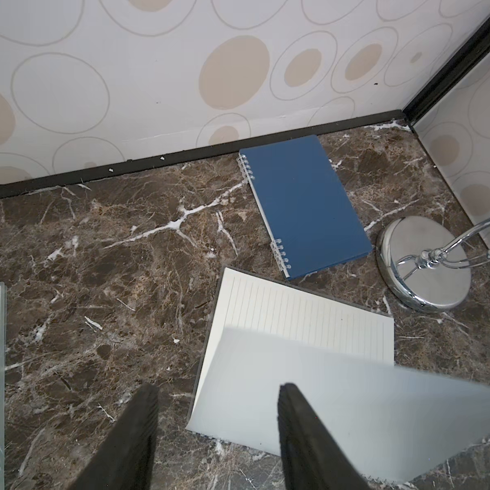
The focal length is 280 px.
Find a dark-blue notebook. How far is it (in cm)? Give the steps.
Pixel: (316, 232)
Opposite edges: (280, 142), (329, 266)
Size in the image = √((329 - 280)² + (266 - 142)²) = 133 px
True size ≈ 21.0 cm
Depth = focal length · true size / size in the image = 280 · 21.0 / 133 = 44.2 cm
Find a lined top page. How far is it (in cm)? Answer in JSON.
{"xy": [259, 305], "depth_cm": 37.7}
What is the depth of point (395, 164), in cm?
50.5
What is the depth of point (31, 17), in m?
0.255
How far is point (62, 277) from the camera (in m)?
0.351
